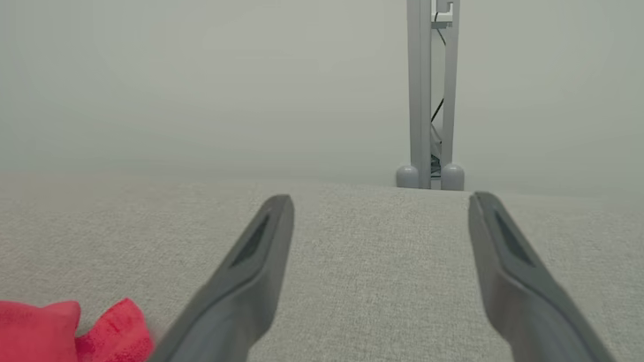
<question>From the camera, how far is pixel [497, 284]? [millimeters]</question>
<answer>The camera is 80 millimeters from pixel [497, 284].</answer>
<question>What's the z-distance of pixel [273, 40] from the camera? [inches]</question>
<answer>Approximately 27 inches.</answer>
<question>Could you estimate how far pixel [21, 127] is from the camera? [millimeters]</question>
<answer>About 898 millimeters.</answer>
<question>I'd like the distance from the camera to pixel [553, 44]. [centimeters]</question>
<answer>Around 58 centimeters.</answer>
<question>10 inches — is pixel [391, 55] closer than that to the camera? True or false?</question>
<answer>False.</answer>
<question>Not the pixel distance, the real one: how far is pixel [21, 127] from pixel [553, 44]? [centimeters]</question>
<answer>Around 96 centimeters, point to point.</answer>
